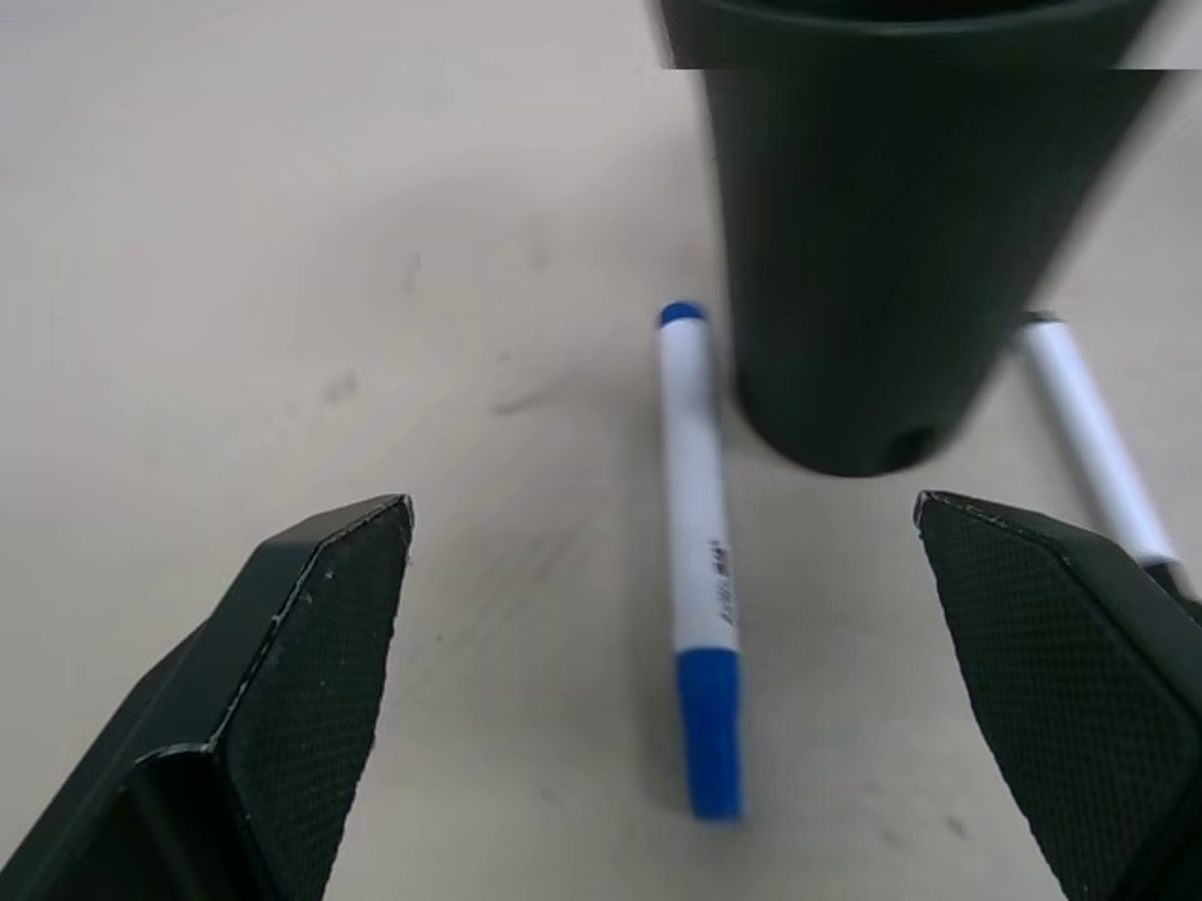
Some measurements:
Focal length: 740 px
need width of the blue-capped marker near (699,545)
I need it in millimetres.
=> about 13 millimetres
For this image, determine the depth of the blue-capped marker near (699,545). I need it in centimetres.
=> about 16.5 centimetres
